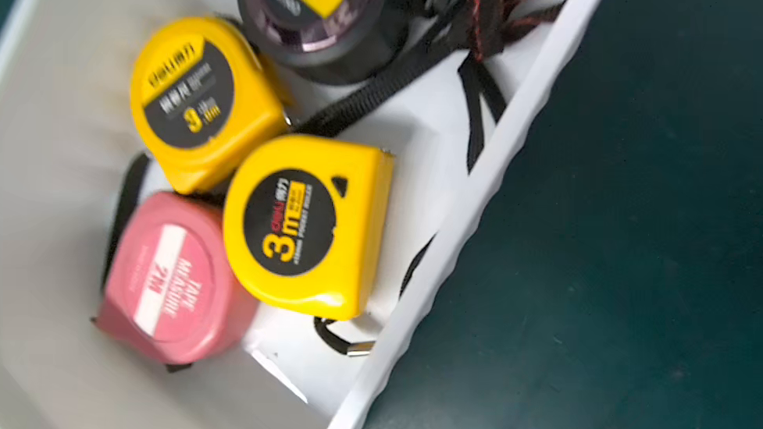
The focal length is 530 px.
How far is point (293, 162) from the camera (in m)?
0.18
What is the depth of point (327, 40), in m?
0.17
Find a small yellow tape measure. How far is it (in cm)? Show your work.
Position in the image: (208, 108)
Edges: (151, 39), (246, 154)
Apparent span = sqrt((246 - 151)^2 + (154 - 39)^2) = 149 px
Real span ≈ 5.6 cm
Depth = focal length * real span / apparent span = 530 * 5.6 / 149 = 19.9 cm
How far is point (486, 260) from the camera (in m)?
0.19
